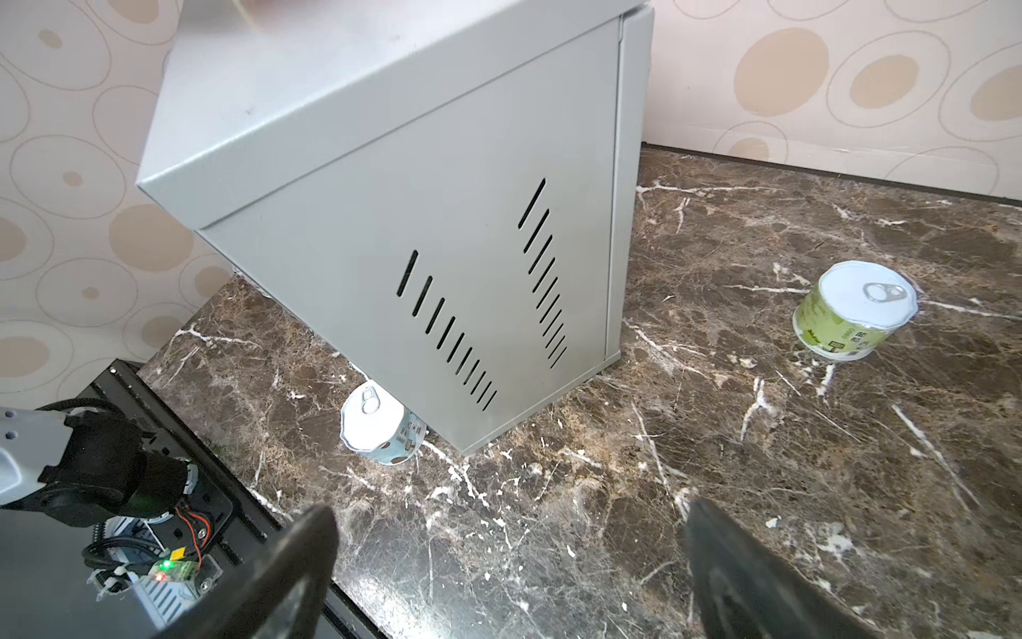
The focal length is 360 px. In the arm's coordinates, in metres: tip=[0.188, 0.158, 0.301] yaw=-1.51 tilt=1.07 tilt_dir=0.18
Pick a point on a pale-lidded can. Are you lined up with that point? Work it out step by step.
Pale-lidded can: pixel (857, 304)
Where the gripper would land if it went straight down: (573, 557)
Gap right in the image ≈ 0.291 m
Gap up in the image ≈ 0.185 m
Image right, in the arm's axes = (cos(yaw), sin(yaw)) = (cos(-1.51), sin(-1.51)) = (0.061, -0.998)
Image up, in the arm's axes = (-sin(yaw), cos(yaw)) = (0.998, 0.061)
Move = gap right · image right + gap up · image up = 0.291 · (0.061, -0.998) + 0.185 · (0.998, 0.061) = (0.202, -0.279) m
Target = tip + move = (0.188, 0.158) + (0.202, -0.279) = (0.390, -0.121) m
Distance to move = √(0.202² + (-0.279)²) = 0.344 m
Lined up (within 0.02 m)? 0.344 ≥ 0.02, so no
